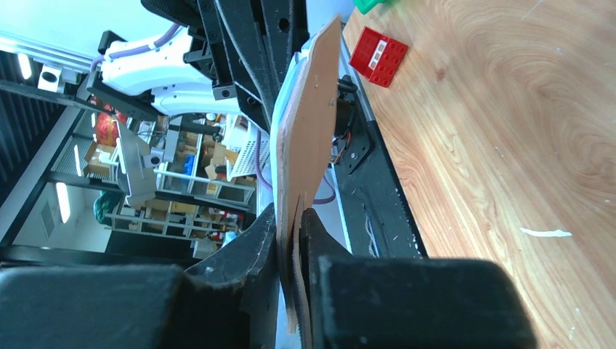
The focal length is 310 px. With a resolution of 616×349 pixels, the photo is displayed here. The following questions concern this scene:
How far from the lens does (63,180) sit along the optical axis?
391.2 cm

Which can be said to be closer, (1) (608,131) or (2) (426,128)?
(1) (608,131)

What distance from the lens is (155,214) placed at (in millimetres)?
4801

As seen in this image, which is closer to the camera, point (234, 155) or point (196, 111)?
point (196, 111)

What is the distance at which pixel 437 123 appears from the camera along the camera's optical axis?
35.3cm

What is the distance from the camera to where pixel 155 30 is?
69.4 cm

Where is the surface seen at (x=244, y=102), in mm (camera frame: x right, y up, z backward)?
(-45, 53, -232)

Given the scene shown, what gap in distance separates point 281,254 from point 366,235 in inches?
13.20

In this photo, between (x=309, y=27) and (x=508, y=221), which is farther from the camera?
(x=309, y=27)

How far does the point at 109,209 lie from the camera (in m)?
4.29

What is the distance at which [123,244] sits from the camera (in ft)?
14.28

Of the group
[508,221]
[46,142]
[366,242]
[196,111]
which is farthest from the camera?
[46,142]

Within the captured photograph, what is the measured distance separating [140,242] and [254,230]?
199.08 inches

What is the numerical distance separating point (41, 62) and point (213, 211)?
12.731ft

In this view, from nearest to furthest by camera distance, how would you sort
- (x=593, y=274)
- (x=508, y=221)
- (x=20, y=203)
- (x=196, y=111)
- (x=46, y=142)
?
(x=593, y=274) → (x=508, y=221) → (x=196, y=111) → (x=20, y=203) → (x=46, y=142)

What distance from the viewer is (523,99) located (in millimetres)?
263

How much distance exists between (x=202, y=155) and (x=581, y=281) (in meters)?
4.20

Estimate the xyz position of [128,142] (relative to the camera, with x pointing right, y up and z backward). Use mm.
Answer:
(-430, 75, -757)

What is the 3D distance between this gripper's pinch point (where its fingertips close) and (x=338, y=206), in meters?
0.37

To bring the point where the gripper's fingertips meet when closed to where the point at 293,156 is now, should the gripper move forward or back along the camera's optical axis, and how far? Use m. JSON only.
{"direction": "back", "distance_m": 0.033}

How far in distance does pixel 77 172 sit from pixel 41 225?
29.74 inches

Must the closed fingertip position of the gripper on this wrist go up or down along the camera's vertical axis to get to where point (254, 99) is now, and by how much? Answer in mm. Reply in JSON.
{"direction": "up", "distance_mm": 72}

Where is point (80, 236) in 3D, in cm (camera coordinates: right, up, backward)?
(-294.4, -84.0, -405.8)

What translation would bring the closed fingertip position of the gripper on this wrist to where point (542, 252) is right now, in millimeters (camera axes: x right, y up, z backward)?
(181, -41, -77)

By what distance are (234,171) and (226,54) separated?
2.602 feet

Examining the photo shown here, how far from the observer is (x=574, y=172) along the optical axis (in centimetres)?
21.8

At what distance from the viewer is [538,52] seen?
26.0 centimetres
